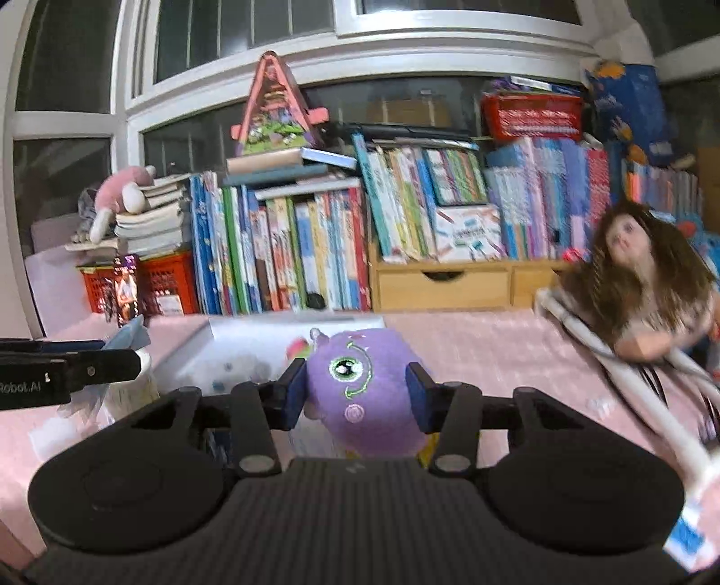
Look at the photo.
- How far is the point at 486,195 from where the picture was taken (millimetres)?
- That's 584 millimetres.
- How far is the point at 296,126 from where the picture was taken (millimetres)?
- That's 624 millimetres.
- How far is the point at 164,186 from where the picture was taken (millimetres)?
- That's 600 millimetres.
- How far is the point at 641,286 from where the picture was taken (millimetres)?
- That's 291 millimetres.
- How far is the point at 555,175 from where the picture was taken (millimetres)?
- That's 524 millimetres.
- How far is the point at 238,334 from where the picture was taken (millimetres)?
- That's 528 millimetres.
